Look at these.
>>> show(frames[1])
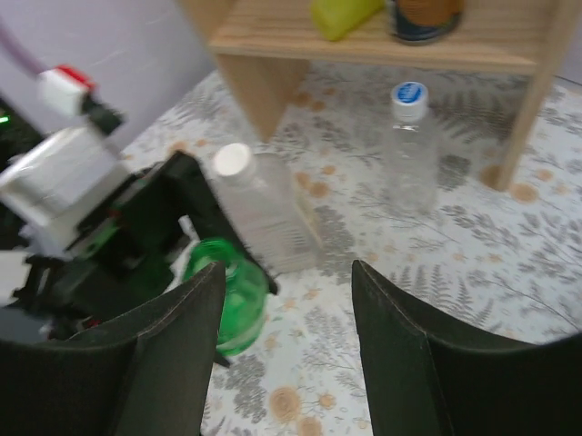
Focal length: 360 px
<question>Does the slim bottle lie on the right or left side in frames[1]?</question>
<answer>right</answer>
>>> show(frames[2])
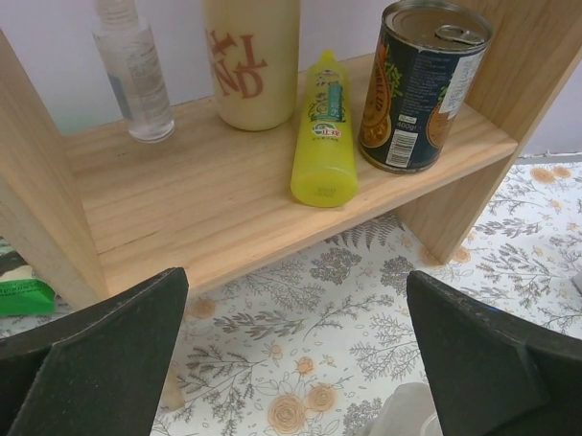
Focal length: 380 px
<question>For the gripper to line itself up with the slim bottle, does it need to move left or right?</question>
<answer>left</answer>
